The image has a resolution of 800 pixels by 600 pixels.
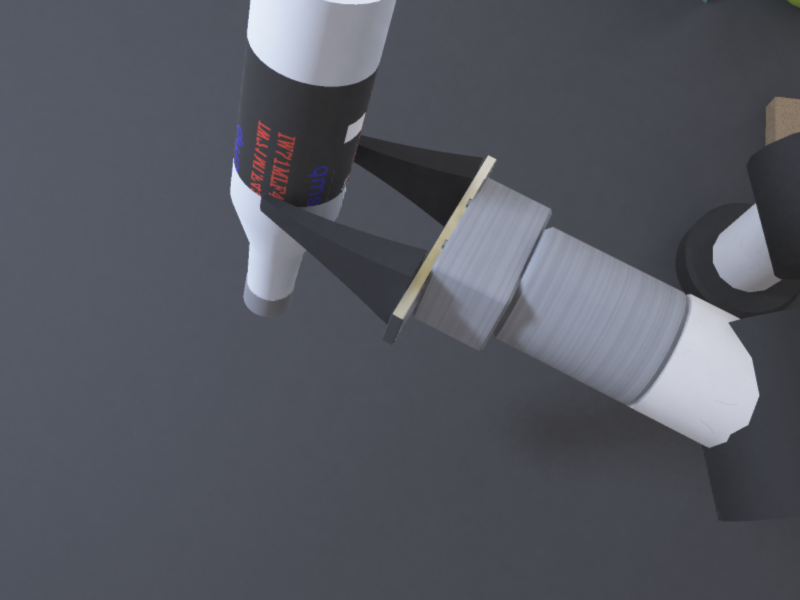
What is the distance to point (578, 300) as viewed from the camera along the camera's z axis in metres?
0.369

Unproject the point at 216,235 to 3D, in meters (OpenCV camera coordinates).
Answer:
(-0.175, -0.062, 0.757)

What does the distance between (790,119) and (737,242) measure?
7.38 inches

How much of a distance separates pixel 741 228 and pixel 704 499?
0.237m

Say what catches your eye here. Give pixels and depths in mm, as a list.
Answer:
- bottle (300, 124): 354 mm

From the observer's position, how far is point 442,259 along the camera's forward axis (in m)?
0.369

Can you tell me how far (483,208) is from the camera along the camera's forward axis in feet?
1.302

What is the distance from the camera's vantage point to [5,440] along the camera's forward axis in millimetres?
708

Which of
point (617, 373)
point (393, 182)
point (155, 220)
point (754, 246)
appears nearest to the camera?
point (617, 373)

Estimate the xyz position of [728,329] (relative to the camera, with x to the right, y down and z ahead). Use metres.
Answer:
(0.154, 0.014, 0.372)

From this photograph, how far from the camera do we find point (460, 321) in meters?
0.384

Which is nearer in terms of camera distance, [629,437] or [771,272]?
[771,272]

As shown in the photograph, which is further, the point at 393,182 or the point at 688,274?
the point at 688,274

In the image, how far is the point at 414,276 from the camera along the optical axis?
1.226 feet

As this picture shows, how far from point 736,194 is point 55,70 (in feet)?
2.258

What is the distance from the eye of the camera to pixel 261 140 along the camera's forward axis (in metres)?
0.368

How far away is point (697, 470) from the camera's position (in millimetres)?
700

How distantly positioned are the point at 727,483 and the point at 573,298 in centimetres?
11.4
